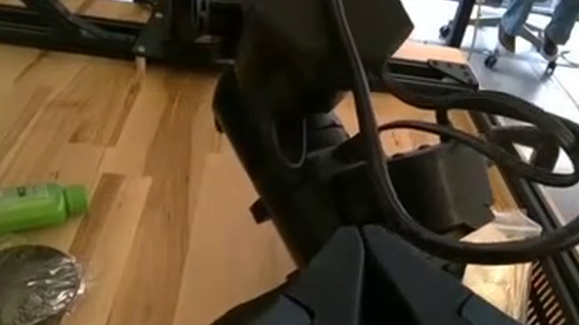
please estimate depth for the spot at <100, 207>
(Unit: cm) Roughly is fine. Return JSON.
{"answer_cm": 46}
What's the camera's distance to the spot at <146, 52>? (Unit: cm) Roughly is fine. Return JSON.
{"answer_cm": 66}
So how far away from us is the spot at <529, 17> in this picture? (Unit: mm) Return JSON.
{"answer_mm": 3112}
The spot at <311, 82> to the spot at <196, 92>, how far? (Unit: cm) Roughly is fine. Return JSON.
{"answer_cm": 43}
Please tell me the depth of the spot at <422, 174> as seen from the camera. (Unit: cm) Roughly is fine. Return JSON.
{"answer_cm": 22}
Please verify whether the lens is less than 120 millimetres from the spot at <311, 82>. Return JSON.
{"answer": false}
